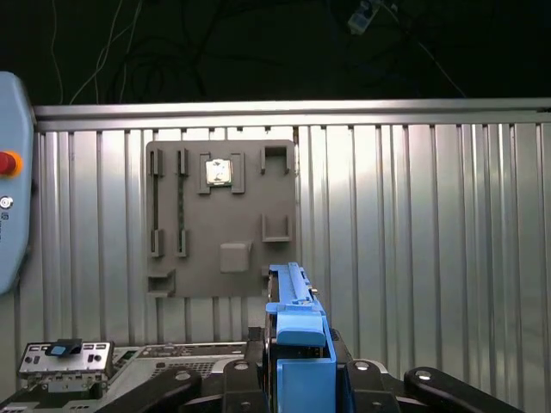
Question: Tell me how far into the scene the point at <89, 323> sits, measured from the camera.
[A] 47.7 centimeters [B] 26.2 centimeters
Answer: [A] 47.7 centimeters

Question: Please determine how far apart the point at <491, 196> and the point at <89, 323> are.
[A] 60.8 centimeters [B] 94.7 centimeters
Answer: [A] 60.8 centimeters

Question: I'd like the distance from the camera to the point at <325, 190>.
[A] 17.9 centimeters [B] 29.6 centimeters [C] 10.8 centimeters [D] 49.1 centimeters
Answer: [D] 49.1 centimeters

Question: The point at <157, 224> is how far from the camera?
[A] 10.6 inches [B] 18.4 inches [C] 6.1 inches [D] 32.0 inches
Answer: [B] 18.4 inches

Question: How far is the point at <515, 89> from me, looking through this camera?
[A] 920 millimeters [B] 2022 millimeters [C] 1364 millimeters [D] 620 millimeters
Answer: [C] 1364 millimeters

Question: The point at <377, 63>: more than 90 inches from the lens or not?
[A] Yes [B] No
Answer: [B] No

